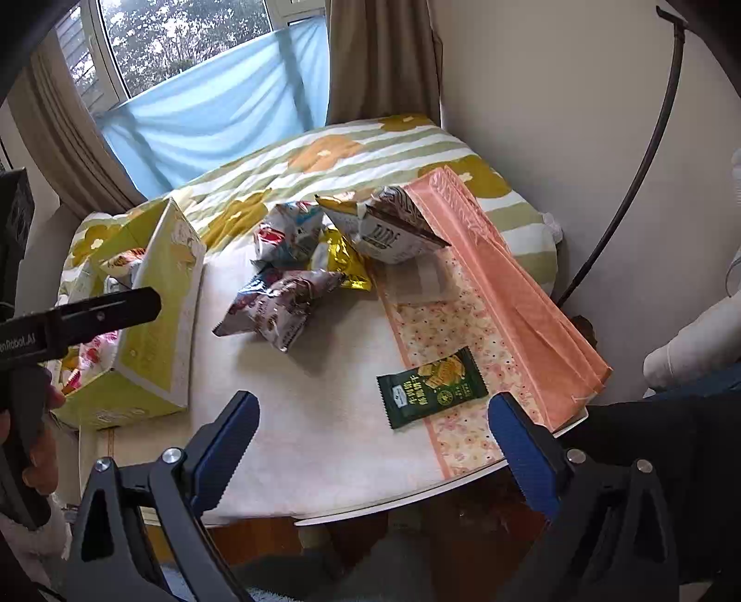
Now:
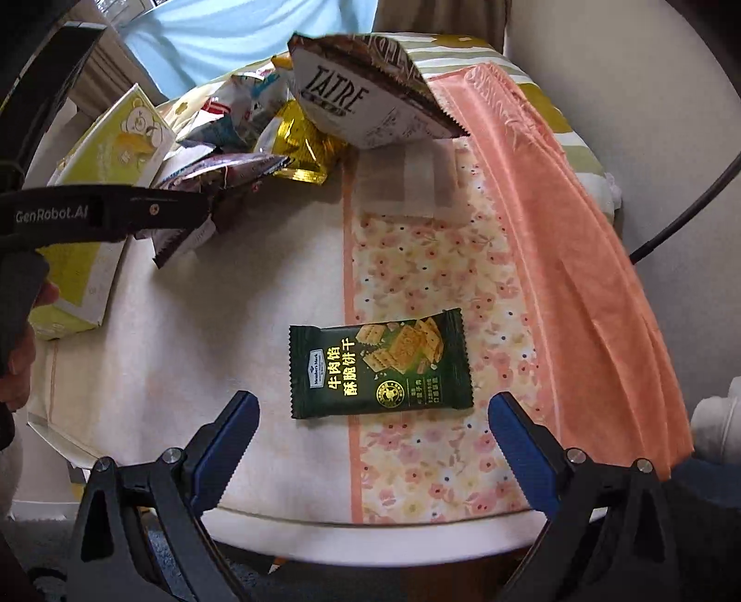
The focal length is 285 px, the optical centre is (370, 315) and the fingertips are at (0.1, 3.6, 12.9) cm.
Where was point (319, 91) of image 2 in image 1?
[375, 237]
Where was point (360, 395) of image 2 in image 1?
[429, 403]
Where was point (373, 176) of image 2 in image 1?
[401, 280]
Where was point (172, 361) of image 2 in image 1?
[281, 420]
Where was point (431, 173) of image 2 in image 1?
[434, 273]
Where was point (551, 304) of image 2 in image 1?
[514, 331]
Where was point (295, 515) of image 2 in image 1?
[408, 488]
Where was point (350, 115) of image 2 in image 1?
[389, 248]
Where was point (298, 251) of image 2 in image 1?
[363, 334]
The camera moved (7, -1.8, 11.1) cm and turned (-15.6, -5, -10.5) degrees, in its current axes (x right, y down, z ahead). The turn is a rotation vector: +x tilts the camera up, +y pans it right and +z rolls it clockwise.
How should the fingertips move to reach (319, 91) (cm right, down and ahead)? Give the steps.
Match in image 1: (375, 237)
Lens distortion: too large to triangulate
Depth by eye ~ 11.1 cm
Right of the camera ~ -2.6 cm
Down from the camera ~ -11.6 cm
From the fingertips = (right, down, depth) - fingertips = (-2.6, -11.6, 11.1) - (0.1, 3.6, 12.9) = (-2.7, -15.2, -1.8) cm
Between the fingers? no
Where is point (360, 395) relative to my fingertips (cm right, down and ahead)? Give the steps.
Match in image 1: (429, 403)
Lens distortion: small
Corrected for the turn = (429, 403) rotated by (15.6, 5, 10.5) degrees = (442, 335)
Parallax in x = 442 - 360 = 82 px
Pixels from centre = 442 - 370 = 72 px
Depth = (focal length * move right - pixels from centre * move ahead) / parallax = (285 * 7 - 72 * 11.1) / 82 = (1995 - 799.2) / 82 = 1195.8 / 82 = 14.6 cm
Right of the camera = (x - centre x) * depth / focal length = (360 - 370) * 14.6 / 285 = -0.5 cm
Down from the camera = (y - centre y) * depth / focal length = (395 - 315) * 14.6 / 285 = 4.1 cm
From the fingertips = (right, down, depth) - fingertips = (-0.5, 4.1, 14.6) - (0.1, 3.6, 12.9) = (-0.6, 0.5, 1.7) cm
Between the fingers? maybe
